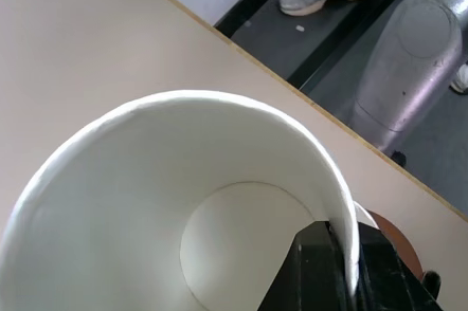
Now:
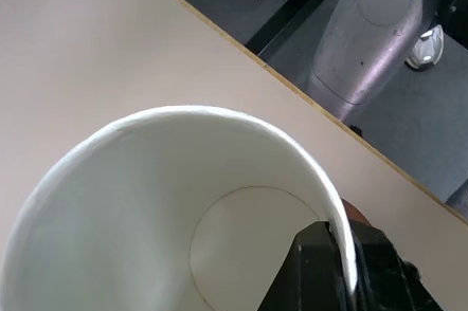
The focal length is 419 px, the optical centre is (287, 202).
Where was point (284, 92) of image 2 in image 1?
[328, 126]
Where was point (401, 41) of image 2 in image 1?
[442, 72]
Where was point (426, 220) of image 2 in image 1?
[465, 245]
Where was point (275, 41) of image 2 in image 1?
[319, 72]
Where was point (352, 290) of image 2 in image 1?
on the gripper
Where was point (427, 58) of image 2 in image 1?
out of view
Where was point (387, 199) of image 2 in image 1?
[426, 225]
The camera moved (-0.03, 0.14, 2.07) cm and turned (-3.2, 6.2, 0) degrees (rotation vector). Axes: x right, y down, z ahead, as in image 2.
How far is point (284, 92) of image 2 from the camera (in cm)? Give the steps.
In image 1: (328, 126)
Lens distortion: small
Without the rotation = (328, 126) rotated by (3.2, -6.2, 0) degrees = (283, 102)
Parallax in y = 102 - 92 = 10 px
Pixels from centre = 102 - 202 = -100 px
Depth = (focal length * move down - pixels from centre * move ahead) / parallax = (419 * 0.14 - (-100) * 2.07) / 10 = (58.66 - (-207)) / 10 = 265.66 / 10 = 26.6 cm
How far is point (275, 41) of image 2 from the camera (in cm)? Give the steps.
In image 1: (319, 72)
Lens distortion: small
Without the rotation = (319, 72) rotated by (3.2, -6.2, 0) degrees = (274, 46)
Parallax in y = 46 - 41 = 5 px, too small to triangulate
Estimated depth ≈ 97.4 cm
